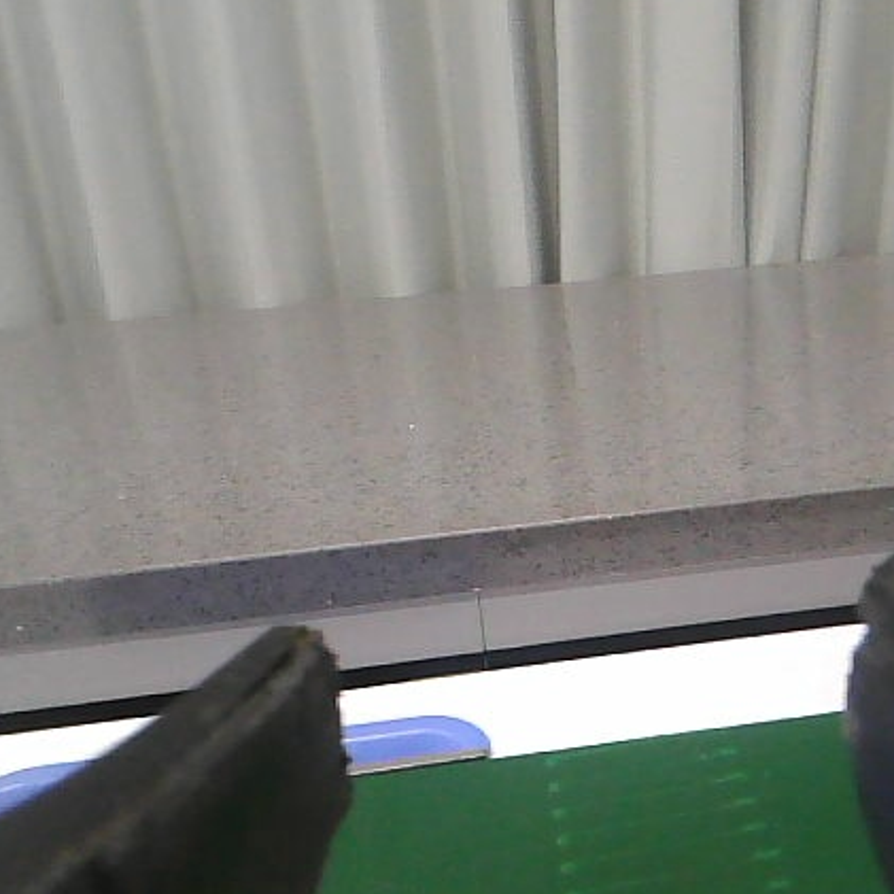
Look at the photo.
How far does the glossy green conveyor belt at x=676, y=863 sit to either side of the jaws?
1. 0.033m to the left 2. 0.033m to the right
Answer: 2.
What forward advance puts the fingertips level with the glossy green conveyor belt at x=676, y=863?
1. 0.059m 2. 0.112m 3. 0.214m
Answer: 3.
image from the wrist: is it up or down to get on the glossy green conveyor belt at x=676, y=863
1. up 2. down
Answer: 2.
